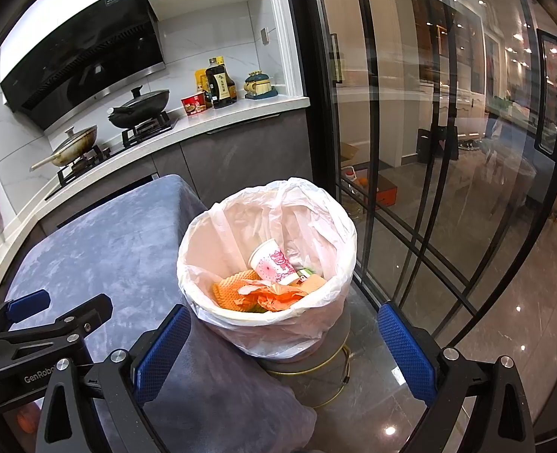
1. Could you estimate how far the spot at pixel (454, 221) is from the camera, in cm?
44.2 centimetres
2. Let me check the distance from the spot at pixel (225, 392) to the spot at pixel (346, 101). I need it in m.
0.828 metres
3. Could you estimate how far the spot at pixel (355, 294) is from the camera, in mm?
1037 millimetres
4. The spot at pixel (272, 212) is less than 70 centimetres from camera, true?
yes
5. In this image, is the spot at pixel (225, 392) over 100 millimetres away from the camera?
yes
